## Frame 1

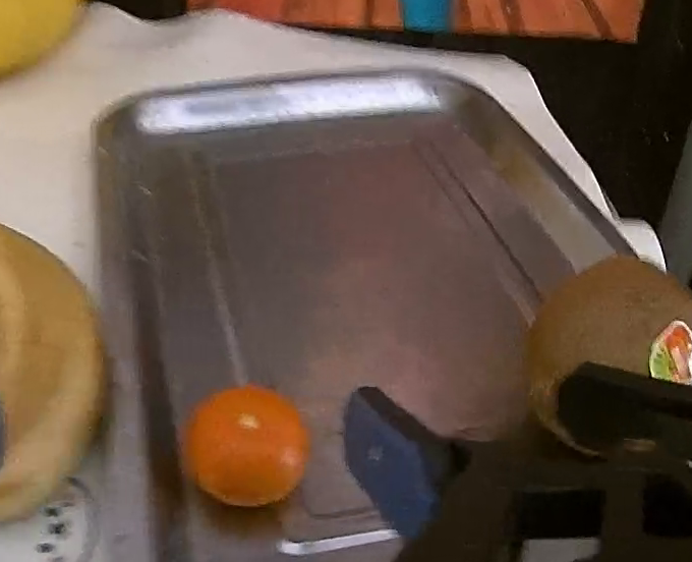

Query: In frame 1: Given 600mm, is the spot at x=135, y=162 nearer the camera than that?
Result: Yep.
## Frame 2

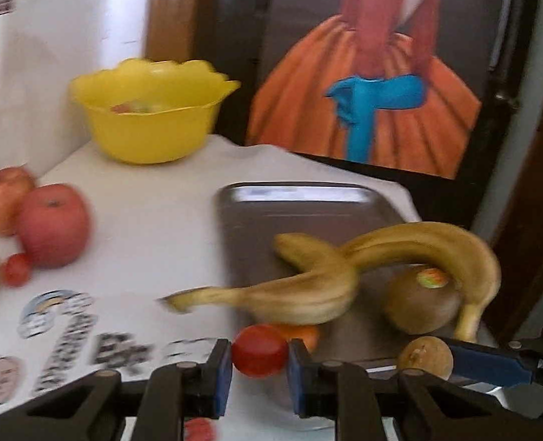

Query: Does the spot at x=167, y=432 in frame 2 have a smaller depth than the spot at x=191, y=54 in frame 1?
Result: Yep.
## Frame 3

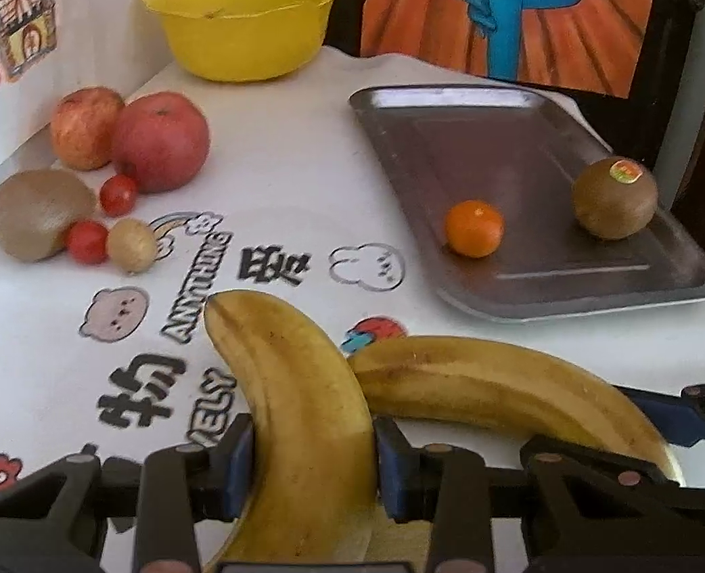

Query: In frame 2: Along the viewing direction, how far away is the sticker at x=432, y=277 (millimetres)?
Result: 253mm.
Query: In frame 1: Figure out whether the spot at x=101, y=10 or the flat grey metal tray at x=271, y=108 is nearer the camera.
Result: The flat grey metal tray at x=271, y=108.
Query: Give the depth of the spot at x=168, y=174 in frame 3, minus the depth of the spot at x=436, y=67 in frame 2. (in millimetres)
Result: -505mm.
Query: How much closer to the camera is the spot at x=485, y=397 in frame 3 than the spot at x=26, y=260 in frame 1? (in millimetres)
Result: 59mm.
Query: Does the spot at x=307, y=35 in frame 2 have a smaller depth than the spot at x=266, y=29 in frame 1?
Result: Nope.
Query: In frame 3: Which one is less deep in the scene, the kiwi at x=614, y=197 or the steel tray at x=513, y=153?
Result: The kiwi.
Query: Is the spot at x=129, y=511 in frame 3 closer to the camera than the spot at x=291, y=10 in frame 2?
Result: Yep.
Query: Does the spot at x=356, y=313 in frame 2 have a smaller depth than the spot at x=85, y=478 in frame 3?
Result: Nope.
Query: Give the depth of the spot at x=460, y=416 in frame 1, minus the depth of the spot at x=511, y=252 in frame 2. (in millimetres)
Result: -609mm.
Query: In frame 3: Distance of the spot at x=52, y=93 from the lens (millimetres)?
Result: 332mm.
